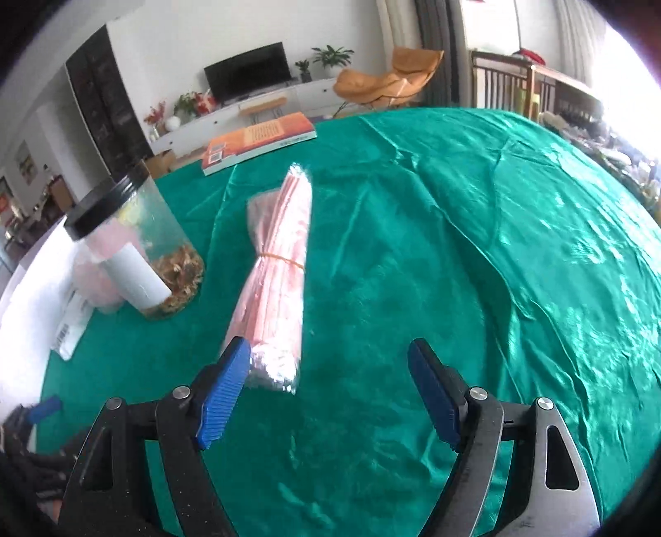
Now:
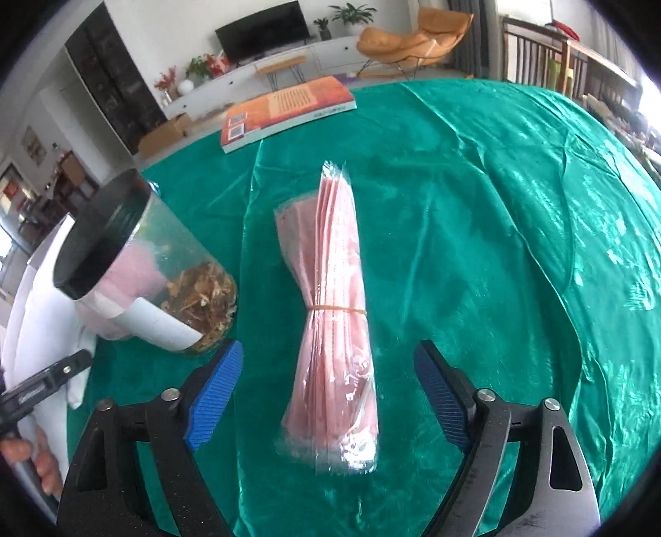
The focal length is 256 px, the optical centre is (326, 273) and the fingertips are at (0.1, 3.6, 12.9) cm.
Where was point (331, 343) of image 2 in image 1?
[270, 279]
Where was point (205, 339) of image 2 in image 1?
[174, 300]
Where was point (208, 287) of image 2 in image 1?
[181, 258]
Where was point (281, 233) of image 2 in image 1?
[250, 214]
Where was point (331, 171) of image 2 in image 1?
[296, 170]
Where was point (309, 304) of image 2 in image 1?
[259, 252]
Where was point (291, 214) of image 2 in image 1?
[260, 201]
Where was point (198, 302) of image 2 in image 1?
[171, 269]
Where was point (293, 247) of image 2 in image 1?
[257, 221]
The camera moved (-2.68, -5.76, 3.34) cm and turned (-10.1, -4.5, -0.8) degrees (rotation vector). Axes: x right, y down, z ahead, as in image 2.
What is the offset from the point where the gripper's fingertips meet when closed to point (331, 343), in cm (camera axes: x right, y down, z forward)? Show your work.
In image 1: (270, 279)
Lens distortion: small
With the camera's turn undone = (270, 279) rotated by (10.1, 4.5, 0.8) degrees = (291, 233)
Shift in y = 233 - 343 = -110 px
Pixels from centre = 233 - 273 = -40 px
Depth = (focal length · move down - pixels from centre · move ahead) / shift = (256 · (-5.76) - (-40) · 3.34) / (-110) = (-1474.56 - (-133.6)) / (-110) = -1340.96 / (-110) = 12.2 cm
Right of the camera = (x - centre x) · depth / focal length = (331 - 326) · 12.2 / 256 = 0.2 cm
Down from the camera = (y - centre y) · depth / focal length = (343 - 273) · 12.2 / 256 = 3.3 cm
From the fingertips = (right, down, depth) - fingertips = (0.2, 3.3, 12.2) - (0.1, 3.6, 12.9) = (0.1, -0.3, -0.7) cm
Between the fingers? yes
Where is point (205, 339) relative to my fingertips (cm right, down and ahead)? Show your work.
In image 1: (174, 300)
Lens distortion: significant, but it mostly cancels in the depth
With the camera's turn undone = (174, 300) rotated by (10.1, 4.5, 0.8) degrees = (200, 253)
Shift in y = 253 - 339 = -86 px
Pixels from centre = 253 - 273 = -20 px
Depth = (focal length · move down - pixels from centre · move ahead) / shift = (256 · (-5.76) - (-20) · 3.34) / (-86) = (-1474.56 - (-66.8)) / (-86) = -1407.76 / (-86) = 16.4 cm
Right of the camera ≈ -8.7 cm
Down from the camera ≈ 4.7 cm
From the fingertips = (right, down, depth) - fingertips = (-8.7, 4.7, 16.4) - (0.1, 3.6, 12.9) = (-8.8, 1.1, 3.5) cm
Between the fingers? no
